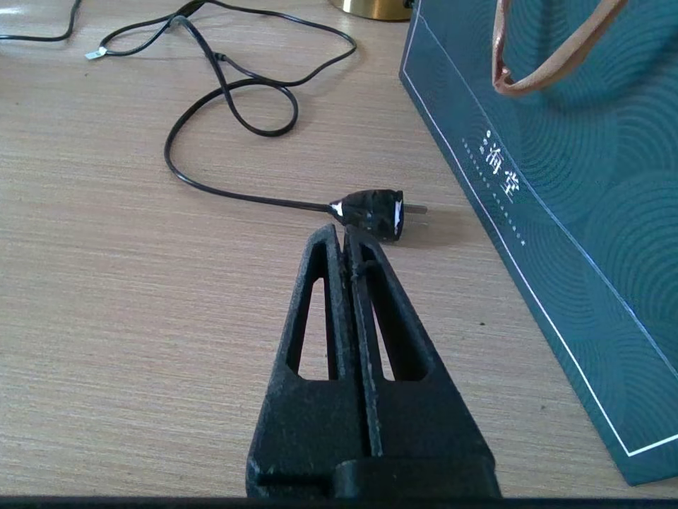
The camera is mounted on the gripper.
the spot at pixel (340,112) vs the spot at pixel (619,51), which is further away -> In terms of distance to the camera, between the spot at pixel (340,112) and the spot at pixel (619,51) the larger belongs to the spot at pixel (340,112).
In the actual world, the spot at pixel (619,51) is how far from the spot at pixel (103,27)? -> A string stretched from the spot at pixel (619,51) to the spot at pixel (103,27) would measure 42.1 cm.
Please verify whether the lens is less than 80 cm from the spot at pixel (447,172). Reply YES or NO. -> YES
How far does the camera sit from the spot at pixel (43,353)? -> The camera is separated from the spot at pixel (43,353) by 22.4 cm.
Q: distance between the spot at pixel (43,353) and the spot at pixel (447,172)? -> The spot at pixel (43,353) and the spot at pixel (447,172) sit about 27.6 cm from each other.
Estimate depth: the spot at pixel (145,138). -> The z-distance from the camera to the spot at pixel (145,138) is 32.4 cm.
